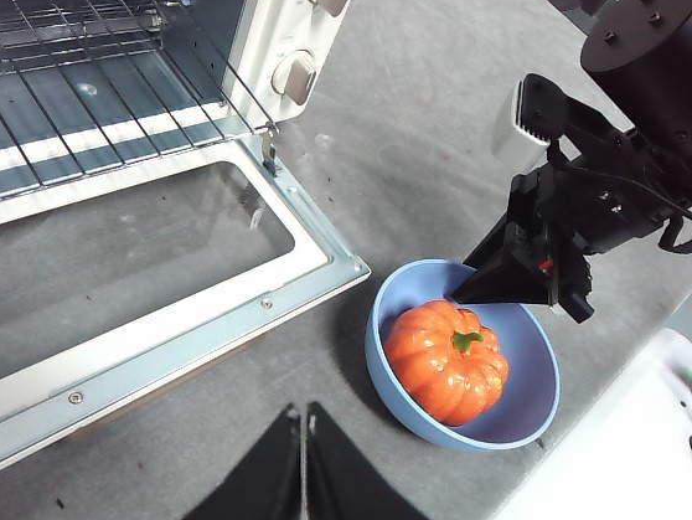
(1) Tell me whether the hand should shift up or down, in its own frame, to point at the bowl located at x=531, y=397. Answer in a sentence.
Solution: Move the gripper down.
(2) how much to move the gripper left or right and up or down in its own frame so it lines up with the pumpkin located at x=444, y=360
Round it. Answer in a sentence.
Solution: Shift 9 cm right and 10 cm down.
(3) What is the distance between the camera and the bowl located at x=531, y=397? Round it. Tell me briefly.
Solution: Roughly 38 cm from the viewpoint.
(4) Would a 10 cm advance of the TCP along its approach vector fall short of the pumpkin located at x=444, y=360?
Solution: yep
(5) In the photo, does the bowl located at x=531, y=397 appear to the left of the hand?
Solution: nope
